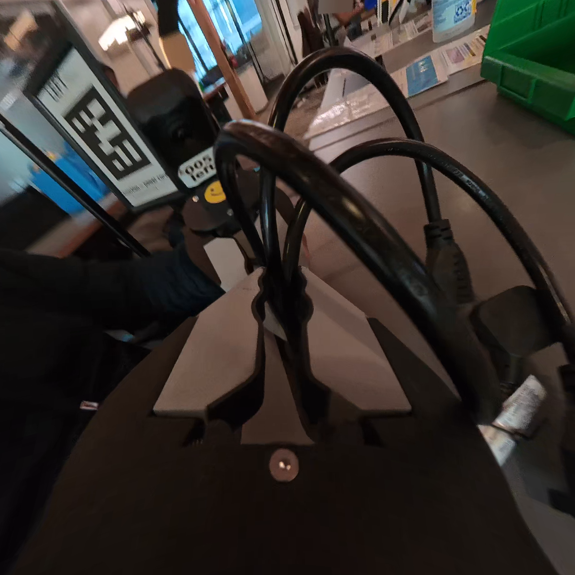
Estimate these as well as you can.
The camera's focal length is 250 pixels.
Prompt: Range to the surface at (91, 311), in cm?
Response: approximately 36.3 centimetres

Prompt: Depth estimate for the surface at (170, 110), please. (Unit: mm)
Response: approximately 154 millimetres

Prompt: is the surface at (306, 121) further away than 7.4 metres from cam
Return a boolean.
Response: false

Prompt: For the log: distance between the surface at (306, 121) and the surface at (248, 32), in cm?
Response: approximately 332.9 centimetres

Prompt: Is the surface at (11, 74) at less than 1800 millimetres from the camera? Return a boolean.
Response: false

